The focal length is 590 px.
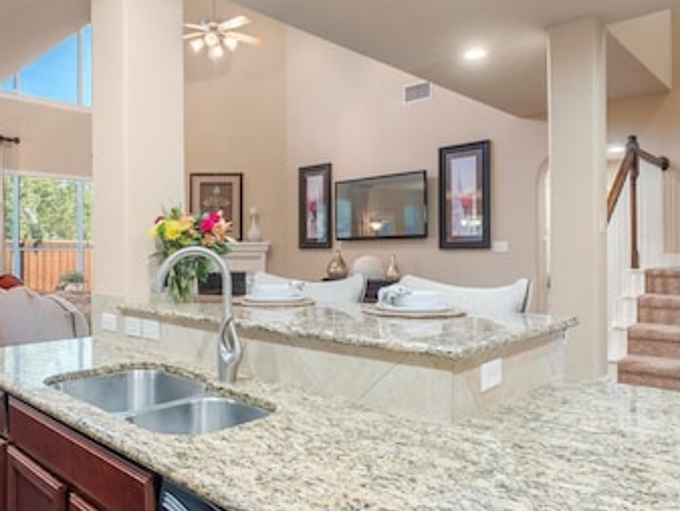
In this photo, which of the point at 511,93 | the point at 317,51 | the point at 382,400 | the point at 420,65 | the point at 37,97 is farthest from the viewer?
the point at 317,51

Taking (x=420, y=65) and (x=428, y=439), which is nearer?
(x=428, y=439)

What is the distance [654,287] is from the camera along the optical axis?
505 centimetres

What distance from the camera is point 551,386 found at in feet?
6.03

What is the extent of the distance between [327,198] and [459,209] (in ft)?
6.28

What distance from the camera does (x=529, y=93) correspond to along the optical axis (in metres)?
5.37

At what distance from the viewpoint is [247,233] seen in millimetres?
8244

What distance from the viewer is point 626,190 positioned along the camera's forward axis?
491 cm

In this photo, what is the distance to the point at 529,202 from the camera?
6311mm

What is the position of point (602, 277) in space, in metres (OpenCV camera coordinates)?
(1.46, 0.13, 3.61)

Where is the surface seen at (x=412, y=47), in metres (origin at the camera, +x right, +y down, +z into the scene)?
(0.46, -1.40, 4.09)

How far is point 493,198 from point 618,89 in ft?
4.96

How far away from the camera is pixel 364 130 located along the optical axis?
7.67 meters

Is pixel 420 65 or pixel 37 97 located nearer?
pixel 420 65

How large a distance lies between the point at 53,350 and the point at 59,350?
0.07 feet

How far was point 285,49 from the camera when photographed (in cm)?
864

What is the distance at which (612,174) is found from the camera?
6.28 m

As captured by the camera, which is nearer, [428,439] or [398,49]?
[428,439]

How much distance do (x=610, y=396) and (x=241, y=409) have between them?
102 centimetres

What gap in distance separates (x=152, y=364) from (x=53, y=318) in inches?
124

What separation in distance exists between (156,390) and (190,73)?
705 cm

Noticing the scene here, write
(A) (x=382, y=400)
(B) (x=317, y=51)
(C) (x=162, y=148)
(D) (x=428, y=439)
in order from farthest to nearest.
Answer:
(B) (x=317, y=51) > (C) (x=162, y=148) > (A) (x=382, y=400) > (D) (x=428, y=439)

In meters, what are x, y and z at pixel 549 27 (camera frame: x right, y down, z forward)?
(1.23, -1.38, 3.80)
